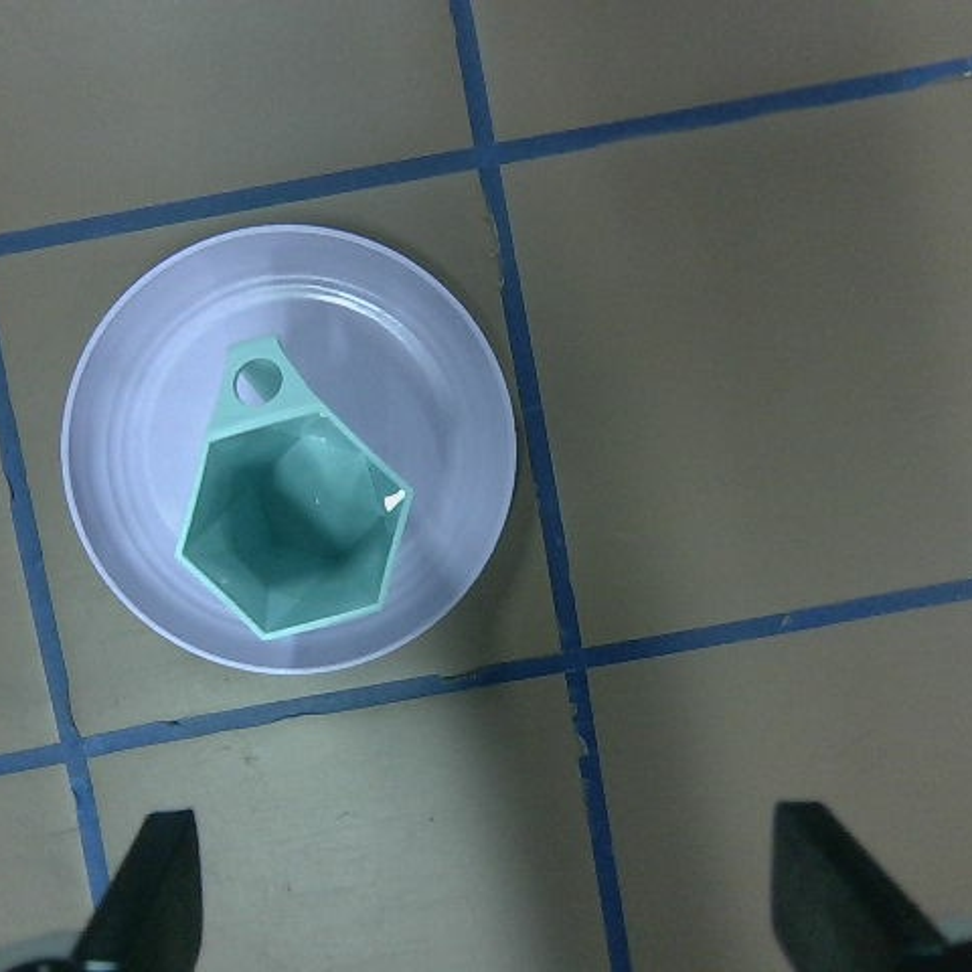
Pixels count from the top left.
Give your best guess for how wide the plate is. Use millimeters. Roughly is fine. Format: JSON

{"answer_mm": 197}

